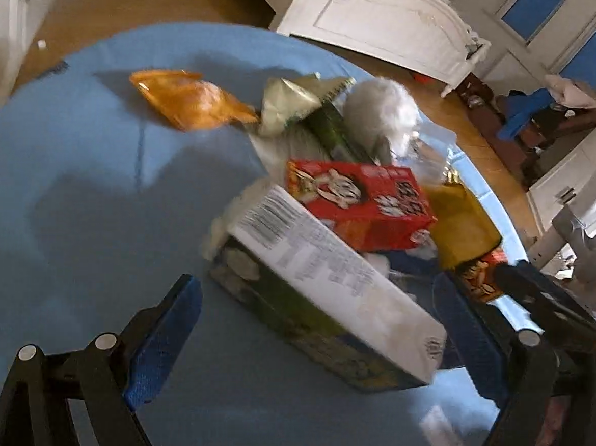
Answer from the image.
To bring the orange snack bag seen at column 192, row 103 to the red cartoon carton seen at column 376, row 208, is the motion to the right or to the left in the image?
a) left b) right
b) right
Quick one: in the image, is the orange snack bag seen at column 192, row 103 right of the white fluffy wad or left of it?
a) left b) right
a) left
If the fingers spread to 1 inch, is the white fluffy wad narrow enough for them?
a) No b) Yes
a) No
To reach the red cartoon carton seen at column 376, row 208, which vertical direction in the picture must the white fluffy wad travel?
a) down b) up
a) down
